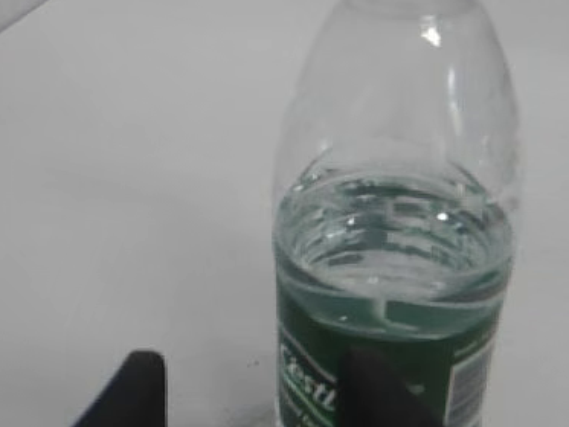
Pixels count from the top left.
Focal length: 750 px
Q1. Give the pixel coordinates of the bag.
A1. not found

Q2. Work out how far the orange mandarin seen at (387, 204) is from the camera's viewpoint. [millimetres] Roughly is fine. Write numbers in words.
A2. not in this picture

Q3. The surface at (107, 316) is it farther from camera than the bottle seen at (397, 240)?
A3. yes

